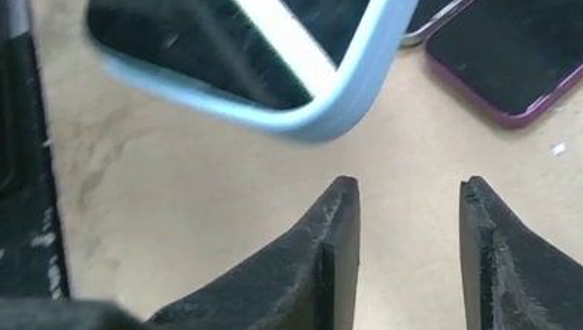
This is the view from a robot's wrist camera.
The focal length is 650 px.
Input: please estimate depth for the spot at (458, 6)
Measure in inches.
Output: Approx. 12.7 inches
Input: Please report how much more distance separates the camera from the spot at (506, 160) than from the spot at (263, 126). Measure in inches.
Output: Approx. 6.1 inches
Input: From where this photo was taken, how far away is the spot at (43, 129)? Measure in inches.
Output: Approx. 16.1 inches
